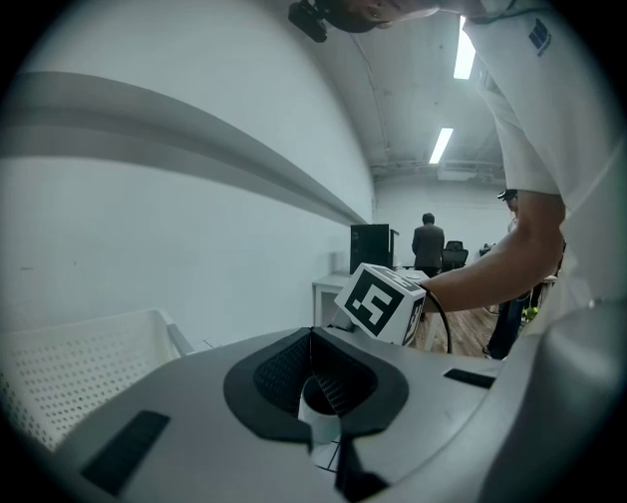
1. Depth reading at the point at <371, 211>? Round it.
10 ft, roughly.
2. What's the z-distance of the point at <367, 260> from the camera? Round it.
Close to 4 ft.
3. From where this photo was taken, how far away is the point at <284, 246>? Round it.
It's about 3 ft away.
